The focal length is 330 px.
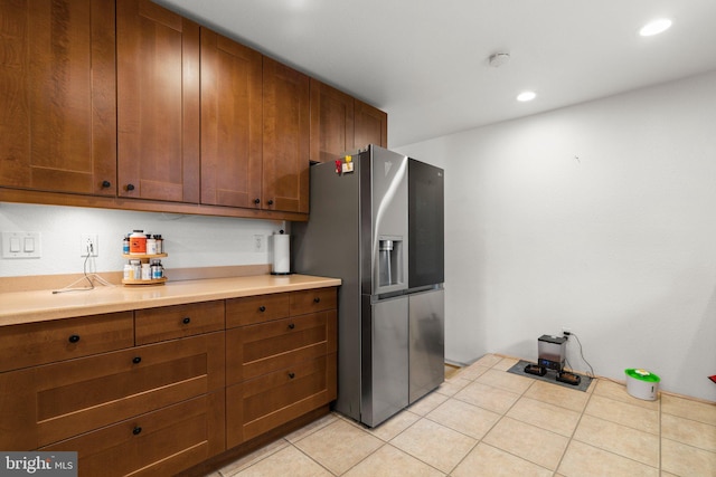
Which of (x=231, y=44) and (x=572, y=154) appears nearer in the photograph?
(x=231, y=44)

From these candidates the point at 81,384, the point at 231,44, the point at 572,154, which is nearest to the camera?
the point at 81,384

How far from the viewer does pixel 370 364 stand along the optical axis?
2086 mm

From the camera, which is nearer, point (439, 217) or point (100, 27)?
point (100, 27)

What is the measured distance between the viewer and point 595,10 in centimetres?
180

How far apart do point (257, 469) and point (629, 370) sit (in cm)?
285

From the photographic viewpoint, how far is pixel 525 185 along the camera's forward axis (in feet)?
10.9

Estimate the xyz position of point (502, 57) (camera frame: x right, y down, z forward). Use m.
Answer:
(0.99, -1.23, 2.21)

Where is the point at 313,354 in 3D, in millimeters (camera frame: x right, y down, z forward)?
(-288, 757, 2119)

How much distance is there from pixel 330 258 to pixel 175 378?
1.14 meters

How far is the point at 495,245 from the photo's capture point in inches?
138

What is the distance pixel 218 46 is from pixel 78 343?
1.74 m

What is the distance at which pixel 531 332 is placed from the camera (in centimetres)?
327

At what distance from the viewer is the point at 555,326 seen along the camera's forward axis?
123 inches

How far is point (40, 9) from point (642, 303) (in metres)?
4.22

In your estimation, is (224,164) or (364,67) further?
(364,67)

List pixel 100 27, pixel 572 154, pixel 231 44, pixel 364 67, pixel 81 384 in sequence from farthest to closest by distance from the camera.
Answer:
pixel 572 154, pixel 364 67, pixel 231 44, pixel 100 27, pixel 81 384

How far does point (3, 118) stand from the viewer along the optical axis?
4.37ft

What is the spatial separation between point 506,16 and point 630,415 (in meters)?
2.74

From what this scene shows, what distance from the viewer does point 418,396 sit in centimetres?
249

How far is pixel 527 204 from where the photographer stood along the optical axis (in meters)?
3.31

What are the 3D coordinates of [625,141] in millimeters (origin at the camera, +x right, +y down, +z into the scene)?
(2276, -827, 2766)

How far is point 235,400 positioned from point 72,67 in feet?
5.85
